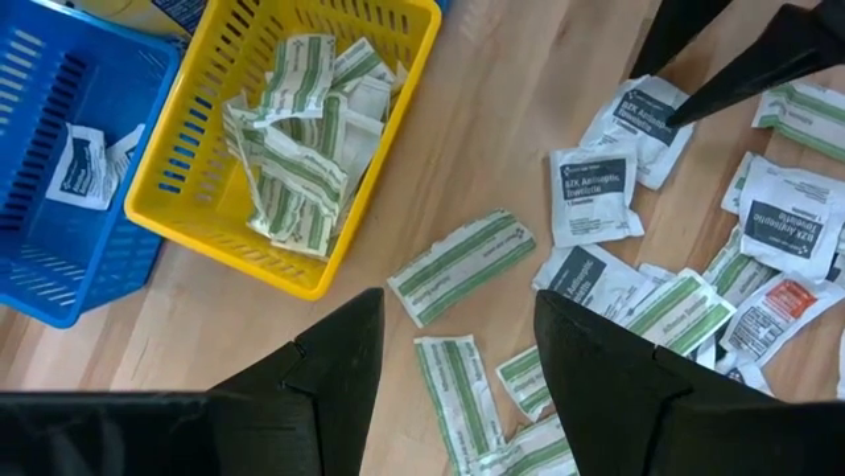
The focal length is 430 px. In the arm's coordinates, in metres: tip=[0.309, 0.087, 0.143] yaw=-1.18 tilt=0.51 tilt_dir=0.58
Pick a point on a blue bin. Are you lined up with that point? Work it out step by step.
Blue bin: at (54, 265)
Going straight down, the gripper lands at: (469, 311)
Gap right in the picture: about -0.252 m
Gap up in the picture: about 0.027 m
Picture right, in the arm's axes = (cos(yaw), sin(yaw)) = (cos(-1.18), sin(-1.18)) = (0.381, -0.925)
Picture up, in the arm's axes = (-sin(yaw), cos(yaw)) = (0.925, 0.381)
Move = gap right * picture right + gap up * picture up = -0.252 * (0.381, -0.925) + 0.027 * (0.925, 0.381) = (-0.071, 0.243) m
Target = tip + move = (0.309, 0.087) + (-0.071, 0.243) = (0.238, 0.330) m
Length of the move = sqrt((-0.071)^2 + 0.243^2) = 0.253 m
Lined up (within 0.02 m)? 0.253 >= 0.02, so no
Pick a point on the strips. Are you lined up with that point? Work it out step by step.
Strips: at (461, 262)
Going straight down, the gripper lands at: (469, 311)
Gap right in the picture: about -0.004 m
Gap up in the picture: about 0.028 m
Picture right, in the arm's axes = (cos(yaw), sin(yaw)) = (cos(-1.18), sin(-1.18)) = (0.381, -0.925)
Picture up, in the arm's axes = (-sin(yaw), cos(yaw)) = (0.925, 0.381)
Move = gap right * picture right + gap up * picture up = -0.004 * (0.381, -0.925) + 0.028 * (0.925, 0.381) = (0.024, 0.014) m
Target = tip + move = (0.309, 0.087) + (0.024, 0.014) = (0.333, 0.101) m
Length of the move = sqrt(0.024^2 + 0.014^2) = 0.028 m
Lined up (within 0.02 m)? 0.028 >= 0.02, so no
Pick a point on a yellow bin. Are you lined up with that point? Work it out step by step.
Yellow bin: at (395, 119)
Going straight down, the gripper lands at: (469, 311)
Gap right in the picture: about -0.033 m
Gap up in the picture: about 0.088 m
Picture right, in the arm's axes = (cos(yaw), sin(yaw)) = (cos(-1.18), sin(-1.18)) = (0.381, -0.925)
Picture up, in the arm's axes = (-sin(yaw), cos(yaw)) = (0.925, 0.381)
Move = gap right * picture right + gap up * picture up = -0.033 * (0.381, -0.925) + 0.088 * (0.925, 0.381) = (0.069, 0.064) m
Target = tip + move = (0.309, 0.087) + (0.069, 0.064) = (0.378, 0.151) m
Length of the move = sqrt(0.069^2 + 0.064^2) = 0.094 m
Lined up (within 0.02 m)? 0.094 >= 0.02, so no
